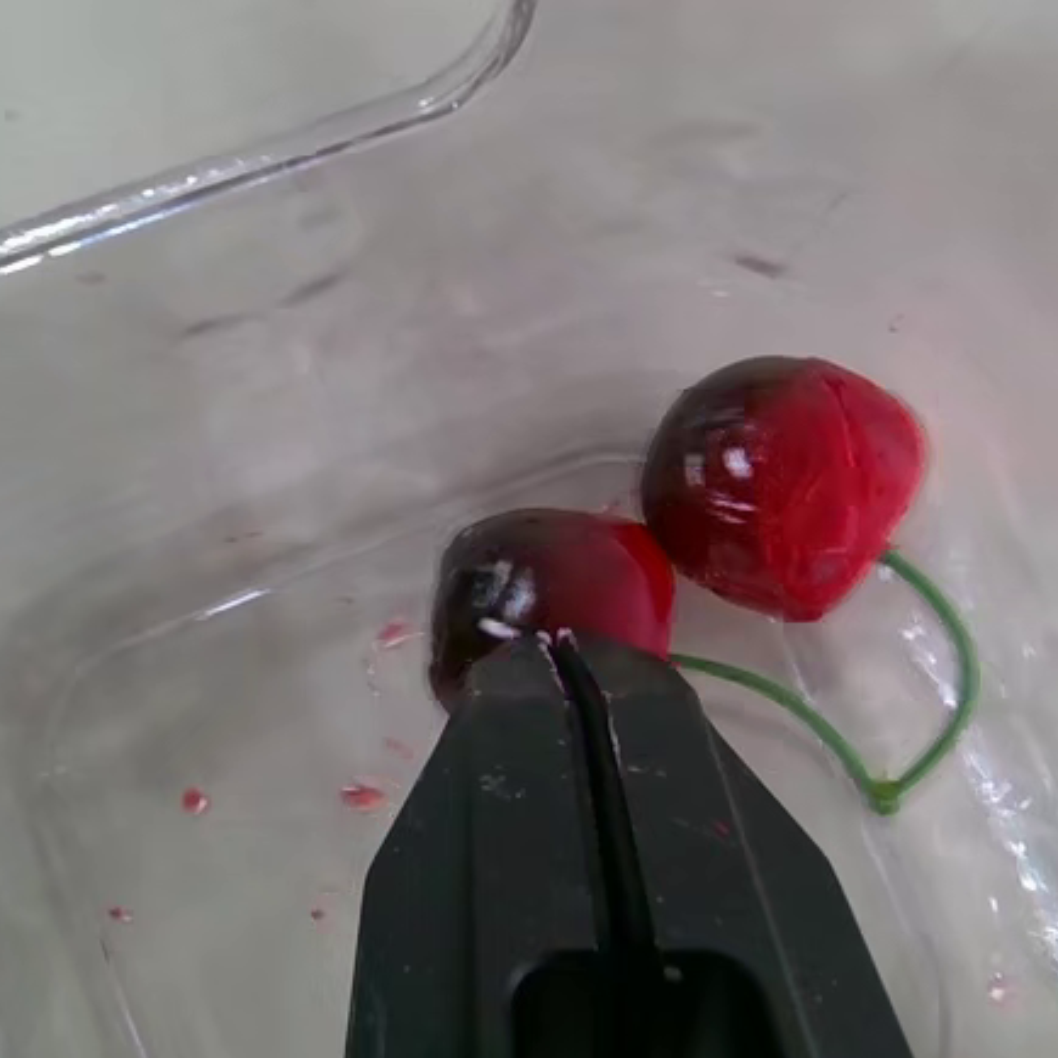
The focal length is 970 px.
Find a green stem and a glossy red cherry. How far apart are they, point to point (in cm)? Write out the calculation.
Green stem: at (886, 791), depth ≈ 12.8 cm
Glossy red cherry: at (789, 463), depth ≈ 11.0 cm
Gap across the image ≈ 4.6 cm
Depth gap = 12.8 - 11.0 = 1.8 cm
Total distance = sqrt(gap across the image^2 + depth gap^2) = sqrt(4.6^2 + 1.8^2) = 4.9 cm
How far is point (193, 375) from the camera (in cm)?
13.2
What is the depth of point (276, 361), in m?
0.133
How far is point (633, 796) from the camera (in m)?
0.067
